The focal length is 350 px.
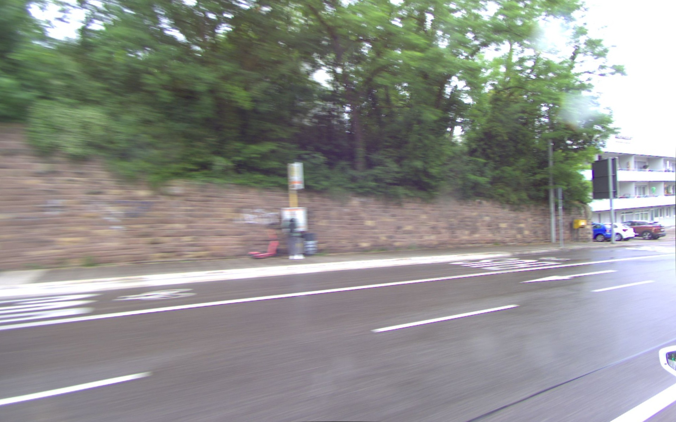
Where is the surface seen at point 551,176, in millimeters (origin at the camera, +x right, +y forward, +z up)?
(13218, 21742, 2246)

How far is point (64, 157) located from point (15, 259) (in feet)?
9.66

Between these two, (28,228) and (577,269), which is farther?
(577,269)

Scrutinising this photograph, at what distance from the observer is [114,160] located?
35.2 ft

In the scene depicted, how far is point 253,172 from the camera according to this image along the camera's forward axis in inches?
511

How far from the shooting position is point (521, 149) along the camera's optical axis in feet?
63.2

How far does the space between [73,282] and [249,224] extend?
5.55 m

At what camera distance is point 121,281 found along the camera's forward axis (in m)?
8.61

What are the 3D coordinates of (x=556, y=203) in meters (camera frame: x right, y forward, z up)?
(12.07, 19.34, 0.56)

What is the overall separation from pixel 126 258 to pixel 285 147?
7496mm

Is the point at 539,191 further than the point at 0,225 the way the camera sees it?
Yes

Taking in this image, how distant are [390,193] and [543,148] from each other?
13246 millimetres

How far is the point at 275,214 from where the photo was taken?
13267 millimetres

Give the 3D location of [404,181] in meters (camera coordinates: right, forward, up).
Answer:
(3.09, 16.81, 1.51)

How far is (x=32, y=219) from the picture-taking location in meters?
9.71

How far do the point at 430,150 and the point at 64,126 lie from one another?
14.4 metres

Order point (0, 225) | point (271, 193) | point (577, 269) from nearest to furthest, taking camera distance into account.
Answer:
point (0, 225) < point (577, 269) < point (271, 193)

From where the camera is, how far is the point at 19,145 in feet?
31.5

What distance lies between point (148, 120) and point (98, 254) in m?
4.31

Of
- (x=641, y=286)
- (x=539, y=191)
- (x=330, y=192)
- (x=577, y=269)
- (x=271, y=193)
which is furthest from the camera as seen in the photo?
(x=539, y=191)

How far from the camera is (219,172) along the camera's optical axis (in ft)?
41.5

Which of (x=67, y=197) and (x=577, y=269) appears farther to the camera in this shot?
(x=577, y=269)

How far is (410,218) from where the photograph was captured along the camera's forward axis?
16.7 meters
